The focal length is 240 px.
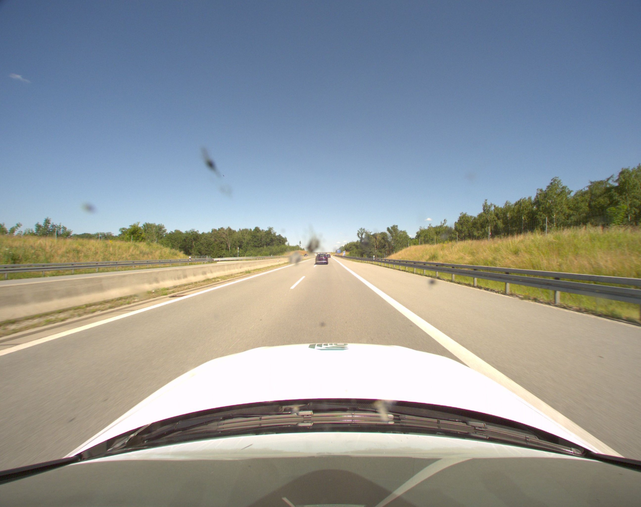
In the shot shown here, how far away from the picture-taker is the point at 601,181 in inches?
2546

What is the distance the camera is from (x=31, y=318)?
5.54 m

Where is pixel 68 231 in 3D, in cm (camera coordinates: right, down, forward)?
(-3116, -249, 2913)

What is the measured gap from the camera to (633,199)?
4143 centimetres

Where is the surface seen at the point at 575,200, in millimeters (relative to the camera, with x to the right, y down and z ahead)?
(54775, -11082, 52483)

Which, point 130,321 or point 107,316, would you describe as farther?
point 107,316

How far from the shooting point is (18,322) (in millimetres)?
5297

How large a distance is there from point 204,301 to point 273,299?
2284 mm

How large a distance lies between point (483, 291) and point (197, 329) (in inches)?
392

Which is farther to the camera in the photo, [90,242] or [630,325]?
[90,242]

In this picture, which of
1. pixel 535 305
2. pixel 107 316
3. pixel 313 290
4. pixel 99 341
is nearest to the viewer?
pixel 99 341

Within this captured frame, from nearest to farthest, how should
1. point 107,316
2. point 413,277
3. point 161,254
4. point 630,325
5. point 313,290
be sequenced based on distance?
point 630,325
point 107,316
point 313,290
point 413,277
point 161,254

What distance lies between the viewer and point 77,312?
6.15 meters

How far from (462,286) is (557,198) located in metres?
63.4

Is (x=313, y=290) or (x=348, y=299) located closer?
(x=348, y=299)

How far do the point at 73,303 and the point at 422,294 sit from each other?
35.0 ft

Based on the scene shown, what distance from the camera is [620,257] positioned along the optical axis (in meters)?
8.83

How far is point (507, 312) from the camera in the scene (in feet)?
19.5

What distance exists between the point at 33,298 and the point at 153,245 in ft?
122

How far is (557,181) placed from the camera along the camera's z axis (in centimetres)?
5449

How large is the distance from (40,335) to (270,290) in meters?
6.39

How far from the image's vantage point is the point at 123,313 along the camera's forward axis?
21.0ft

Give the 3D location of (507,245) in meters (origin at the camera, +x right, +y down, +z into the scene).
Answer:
(12.12, -0.41, 15.89)
